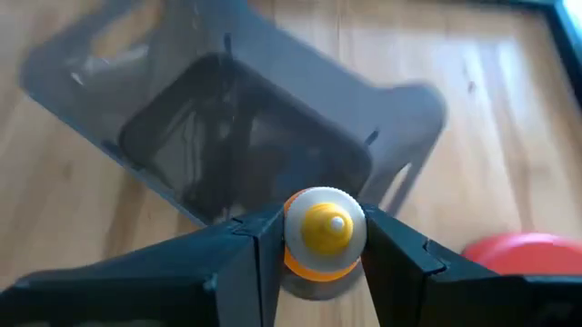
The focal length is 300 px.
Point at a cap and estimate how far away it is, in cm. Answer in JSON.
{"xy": [313, 266], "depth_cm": 8.6}
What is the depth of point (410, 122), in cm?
26.0
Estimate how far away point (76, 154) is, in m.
0.21
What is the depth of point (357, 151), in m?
0.24
